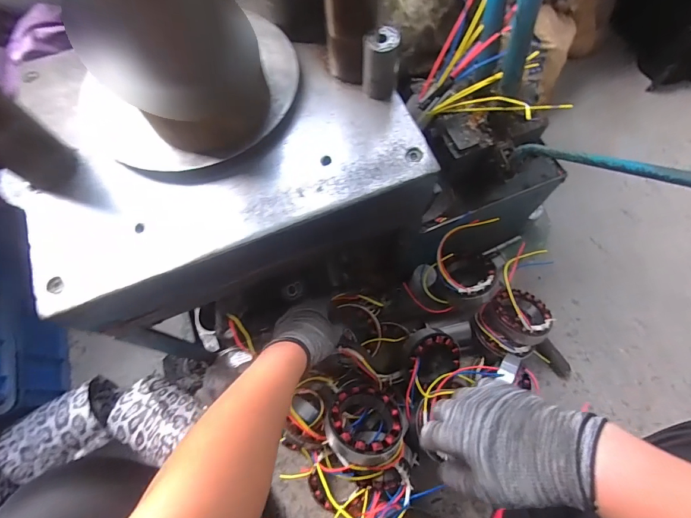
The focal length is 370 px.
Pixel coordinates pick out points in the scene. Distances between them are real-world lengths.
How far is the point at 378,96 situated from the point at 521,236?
0.57 meters

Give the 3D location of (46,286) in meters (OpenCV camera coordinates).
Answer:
(-0.319, 0.029, 0.394)

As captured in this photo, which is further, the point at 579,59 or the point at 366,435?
the point at 579,59

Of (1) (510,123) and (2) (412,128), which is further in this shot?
(1) (510,123)

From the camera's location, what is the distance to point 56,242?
425mm

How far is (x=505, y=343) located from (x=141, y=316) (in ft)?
2.00

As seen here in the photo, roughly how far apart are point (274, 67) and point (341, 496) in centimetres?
72.9

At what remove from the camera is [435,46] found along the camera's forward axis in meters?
0.59

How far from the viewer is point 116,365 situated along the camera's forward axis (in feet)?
2.59

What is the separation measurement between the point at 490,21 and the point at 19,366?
37.18 inches

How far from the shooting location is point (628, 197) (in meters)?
0.87

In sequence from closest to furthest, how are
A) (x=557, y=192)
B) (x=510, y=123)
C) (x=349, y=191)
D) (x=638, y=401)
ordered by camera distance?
1. (x=349, y=191)
2. (x=510, y=123)
3. (x=638, y=401)
4. (x=557, y=192)

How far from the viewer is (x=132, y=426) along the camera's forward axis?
0.64m

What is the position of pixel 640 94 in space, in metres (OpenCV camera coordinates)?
(0.810, -0.451, 1.012)

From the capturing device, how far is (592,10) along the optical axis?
969 mm

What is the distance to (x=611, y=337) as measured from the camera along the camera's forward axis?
30.61 inches

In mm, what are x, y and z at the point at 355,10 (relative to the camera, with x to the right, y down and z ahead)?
(10, -264, 391)

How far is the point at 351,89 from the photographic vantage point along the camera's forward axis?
18.87 inches

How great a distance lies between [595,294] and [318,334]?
66.0 centimetres

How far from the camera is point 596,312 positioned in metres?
0.79

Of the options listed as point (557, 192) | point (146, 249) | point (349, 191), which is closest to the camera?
point (349, 191)

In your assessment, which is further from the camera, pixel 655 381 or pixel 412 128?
pixel 655 381

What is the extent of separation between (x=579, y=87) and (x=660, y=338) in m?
0.69
